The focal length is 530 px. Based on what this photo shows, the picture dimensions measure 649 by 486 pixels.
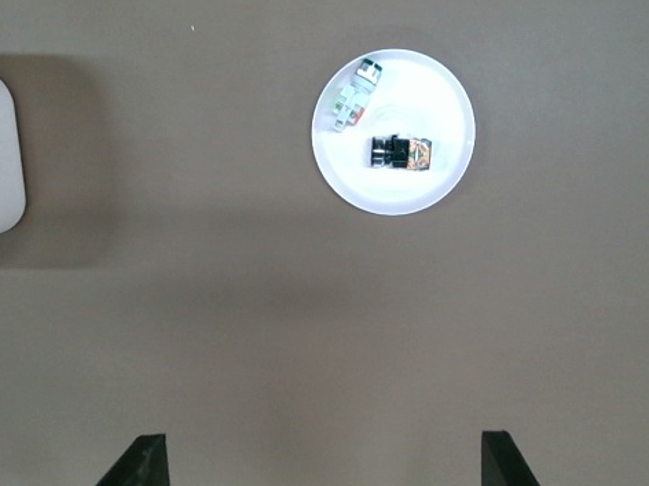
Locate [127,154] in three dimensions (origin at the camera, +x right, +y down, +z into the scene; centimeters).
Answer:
(-23.6, -10.6, 65.4)

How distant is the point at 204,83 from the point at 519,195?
1.276 ft

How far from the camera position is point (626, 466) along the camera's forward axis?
661 mm

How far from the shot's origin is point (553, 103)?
0.586 metres

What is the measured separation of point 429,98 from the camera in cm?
59.5

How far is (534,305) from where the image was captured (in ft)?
2.078

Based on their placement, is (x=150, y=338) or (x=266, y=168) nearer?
(x=266, y=168)

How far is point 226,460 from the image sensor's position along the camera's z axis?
72.3cm

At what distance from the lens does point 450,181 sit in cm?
60.5

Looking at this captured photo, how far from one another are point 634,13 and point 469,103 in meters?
0.203

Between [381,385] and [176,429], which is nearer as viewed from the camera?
[381,385]

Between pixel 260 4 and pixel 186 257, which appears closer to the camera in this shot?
pixel 260 4

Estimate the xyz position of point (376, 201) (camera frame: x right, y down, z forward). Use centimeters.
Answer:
(6.1, -4.9, 62.3)

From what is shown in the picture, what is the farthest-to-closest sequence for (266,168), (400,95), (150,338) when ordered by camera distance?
1. (150,338)
2. (266,168)
3. (400,95)

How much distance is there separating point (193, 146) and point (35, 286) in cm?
28.1

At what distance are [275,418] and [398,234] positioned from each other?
29.3cm

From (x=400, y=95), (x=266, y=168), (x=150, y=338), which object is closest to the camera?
(x=400, y=95)

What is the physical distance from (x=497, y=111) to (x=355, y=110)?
0.534 feet

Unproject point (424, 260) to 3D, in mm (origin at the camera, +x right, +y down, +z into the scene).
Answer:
(121, 21, 638)

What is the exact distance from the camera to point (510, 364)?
0.651m

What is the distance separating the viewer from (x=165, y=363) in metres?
0.704

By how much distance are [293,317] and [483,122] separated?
1.074ft

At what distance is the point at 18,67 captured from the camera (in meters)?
0.648
